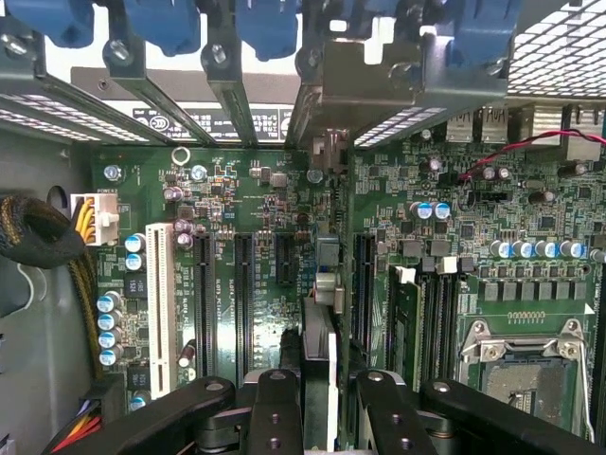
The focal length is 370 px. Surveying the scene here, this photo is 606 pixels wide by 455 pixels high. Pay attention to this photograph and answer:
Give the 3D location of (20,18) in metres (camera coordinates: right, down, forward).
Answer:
(-0.051, -0.038, 0.067)

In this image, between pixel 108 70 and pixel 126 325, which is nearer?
pixel 108 70

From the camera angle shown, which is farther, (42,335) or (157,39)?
(42,335)

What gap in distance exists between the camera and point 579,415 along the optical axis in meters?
0.214

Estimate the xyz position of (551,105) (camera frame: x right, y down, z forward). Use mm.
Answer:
(112, -57, 165)

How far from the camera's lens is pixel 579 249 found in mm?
198

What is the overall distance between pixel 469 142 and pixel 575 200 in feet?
0.232

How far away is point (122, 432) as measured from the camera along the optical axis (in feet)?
0.256

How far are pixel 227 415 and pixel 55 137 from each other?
0.135 meters

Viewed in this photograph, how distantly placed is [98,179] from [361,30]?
0.154 meters

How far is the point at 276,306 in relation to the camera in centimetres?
19.6

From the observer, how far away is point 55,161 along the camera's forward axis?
163 mm

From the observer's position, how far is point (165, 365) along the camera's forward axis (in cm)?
18.2

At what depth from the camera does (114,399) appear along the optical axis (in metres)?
0.180

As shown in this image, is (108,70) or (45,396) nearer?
(108,70)

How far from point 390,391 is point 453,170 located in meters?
0.136

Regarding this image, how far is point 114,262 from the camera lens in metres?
0.186

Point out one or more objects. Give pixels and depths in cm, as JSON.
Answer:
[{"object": "motherboard", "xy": [238, 190], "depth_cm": 18.9}, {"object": "gpu", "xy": [319, 342], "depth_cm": 13.3}, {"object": "blue clips", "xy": [270, 23], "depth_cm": 7.0}]
